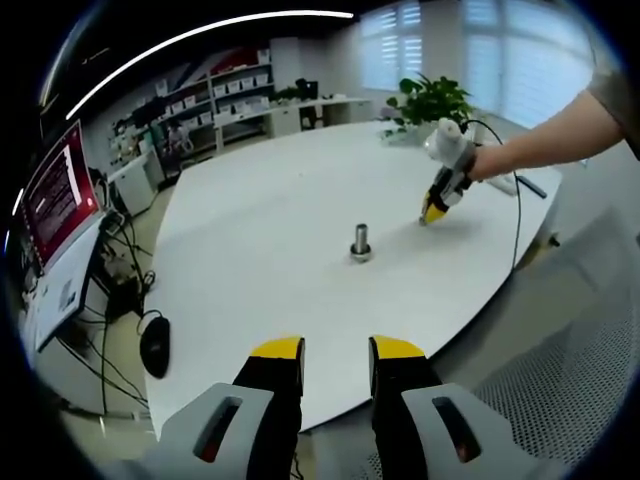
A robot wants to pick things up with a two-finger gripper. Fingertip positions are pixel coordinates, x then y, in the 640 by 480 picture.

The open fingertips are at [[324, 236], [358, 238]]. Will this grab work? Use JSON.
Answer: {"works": false, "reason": "finger_hits_object"}

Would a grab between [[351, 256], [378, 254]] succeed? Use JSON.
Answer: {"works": false, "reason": "misses"}

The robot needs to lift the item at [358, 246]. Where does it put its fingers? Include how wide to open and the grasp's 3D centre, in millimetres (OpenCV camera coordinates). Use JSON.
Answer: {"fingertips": [[348, 243], [374, 240]], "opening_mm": 43, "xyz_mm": [46, -4, 350]}

